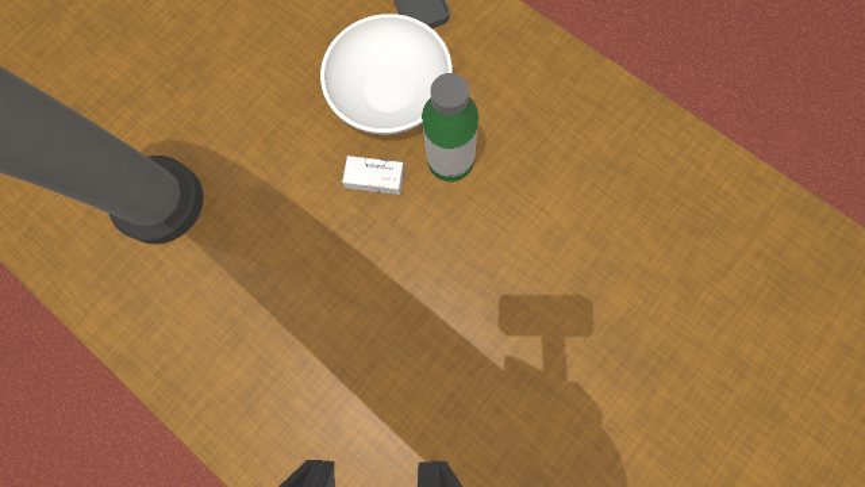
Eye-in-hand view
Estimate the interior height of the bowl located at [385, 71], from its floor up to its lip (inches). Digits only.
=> 1.3
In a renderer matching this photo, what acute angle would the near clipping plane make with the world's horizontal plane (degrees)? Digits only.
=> 14
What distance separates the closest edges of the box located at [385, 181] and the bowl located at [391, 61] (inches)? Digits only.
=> 1.0
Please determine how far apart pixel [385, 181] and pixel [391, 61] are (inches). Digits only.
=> 5.7
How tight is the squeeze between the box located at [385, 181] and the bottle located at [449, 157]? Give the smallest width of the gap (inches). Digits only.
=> 1.0
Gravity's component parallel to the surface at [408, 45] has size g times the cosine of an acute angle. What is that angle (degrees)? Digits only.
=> 54
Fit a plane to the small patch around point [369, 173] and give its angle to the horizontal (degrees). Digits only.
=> 0
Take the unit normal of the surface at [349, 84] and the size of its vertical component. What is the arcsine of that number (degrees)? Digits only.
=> 60
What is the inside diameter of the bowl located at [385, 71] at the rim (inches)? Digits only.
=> 5.0
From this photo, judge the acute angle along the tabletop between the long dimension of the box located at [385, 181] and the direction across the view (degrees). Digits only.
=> 8
